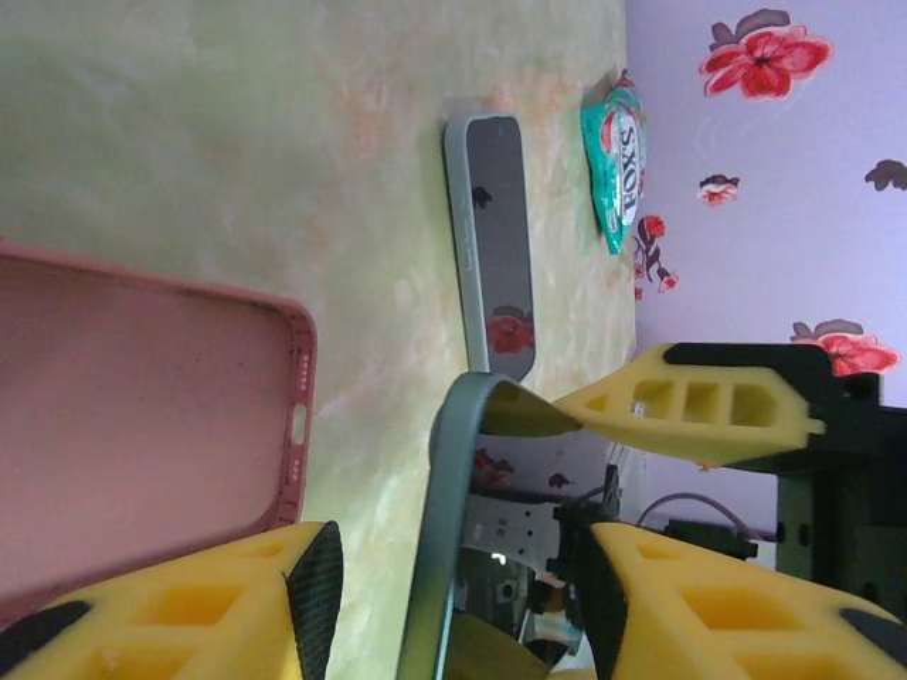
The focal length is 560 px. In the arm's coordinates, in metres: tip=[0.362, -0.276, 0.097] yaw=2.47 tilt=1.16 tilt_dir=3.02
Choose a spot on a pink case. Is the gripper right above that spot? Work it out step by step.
Pink case: at (156, 395)
Spot straight below the gripper: (436, 509)
Error right in the picture ≈ 0.000 m
Error up in the picture ≈ 0.015 m
Picture right, in the arm's axes = (cos(yaw), sin(yaw)) = (cos(2.47), sin(2.47)) = (-0.783, 0.622)
Picture up, in the arm's axes = (-sin(yaw), cos(yaw)) = (-0.622, -0.783)
Move = error right × picture right + error up × picture up = 0.000 × (-0.783, 0.622) + 0.015 × (-0.622, -0.783) = (-0.009, -0.012) m
New position = tip + move = (0.362, -0.276) + (-0.009, -0.012) = (0.353, -0.288) m
Length of the move = √((-0.009)² + (-0.012)²) = 0.015 m
Lined up (within 0.02 m)? 0.015 < 0.02, so yes
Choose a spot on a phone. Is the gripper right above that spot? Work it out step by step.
Phone: at (483, 145)
Spot straight below the gripper: (436, 509)
Error right in the picture ≈ 0.155 m
Error up in the picture ≈ 0.121 m
Picture right, in the arm's axes = (cos(yaw), sin(yaw)) = (cos(2.47), sin(2.47)) = (-0.783, 0.622)
Picture up, in the arm's axes = (-sin(yaw), cos(yaw)) = (-0.622, -0.783)
Move = error right × picture right + error up × picture up = 0.155 × (-0.783, 0.622) + 0.121 × (-0.622, -0.783) = (-0.197, 0.002) m
New position = tip + move = (0.362, -0.276) + (-0.197, 0.002) = (0.165, -0.274) m
Length of the move = √((-0.197)² + 0.002²) = 0.197 m
Lined up (within 0.02 m)? 0.197 ≥ 0.02, so no
